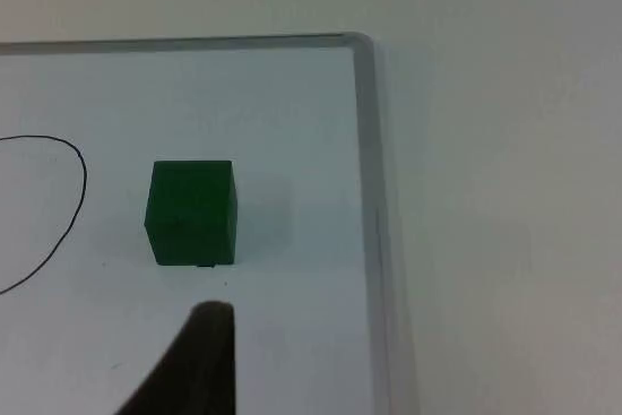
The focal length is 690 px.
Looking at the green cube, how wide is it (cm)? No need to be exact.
6 centimetres

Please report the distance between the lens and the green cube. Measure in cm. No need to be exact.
40 centimetres

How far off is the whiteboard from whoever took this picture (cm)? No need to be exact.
41 centimetres

